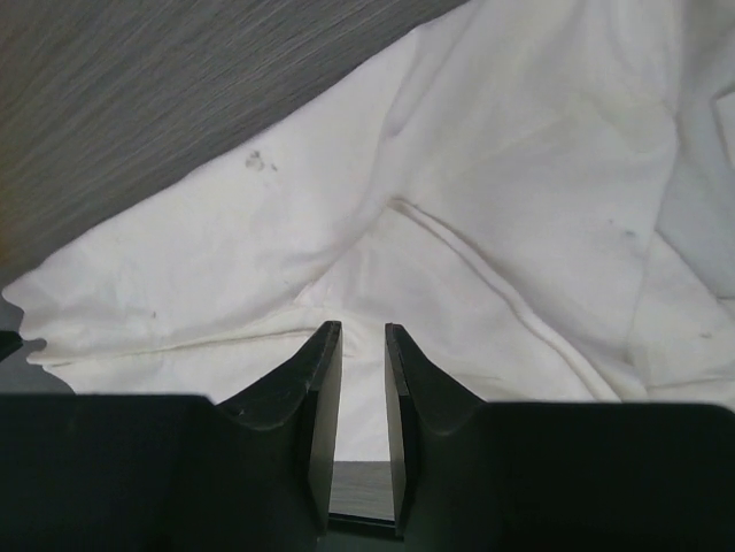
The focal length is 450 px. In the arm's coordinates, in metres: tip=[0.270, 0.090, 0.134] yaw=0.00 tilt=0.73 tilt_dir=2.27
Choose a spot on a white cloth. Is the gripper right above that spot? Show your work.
White cloth: pixel (465, 194)
Spot straight below the gripper: (464, 251)
Gap right in the image ~ -0.002 m
Gap up in the image ~ 0.030 m
Image right, in the arm's axes = (cos(yaw), sin(yaw)) = (cos(0.00), sin(0.00)) = (1.000, 0.000)
Image up, in the arm's axes = (-sin(yaw), cos(yaw)) = (0.000, 1.000)
Move = gap right * image right + gap up * image up = -0.002 * (1.000, 0.000) + 0.030 * (0.000, 1.000) = (-0.002, 0.030) m
New position = tip + move = (0.270, 0.090) + (-0.002, 0.030) = (0.268, 0.120) m
Length of the move = sqrt((-0.002)**2 + 0.030**2) = 0.030 m
Lined up (within 0.02 m)? 0.030 >= 0.02, so no
